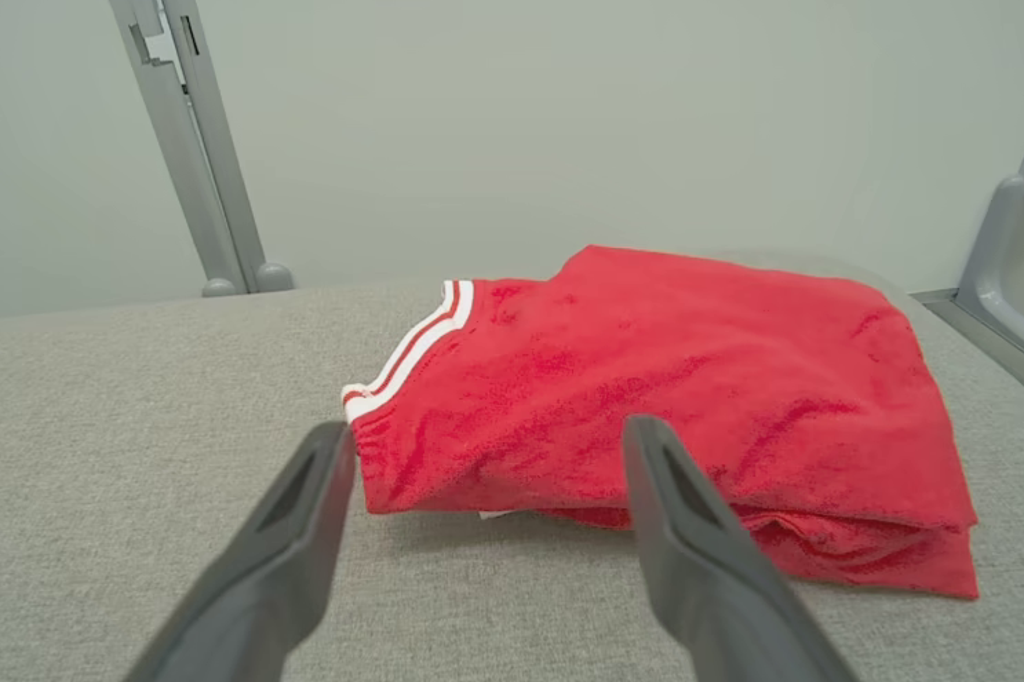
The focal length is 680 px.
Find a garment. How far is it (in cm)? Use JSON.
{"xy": [766, 357], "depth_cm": 24.4}
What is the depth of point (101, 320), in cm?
43.7
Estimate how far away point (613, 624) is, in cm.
22.7
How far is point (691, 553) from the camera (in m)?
0.082
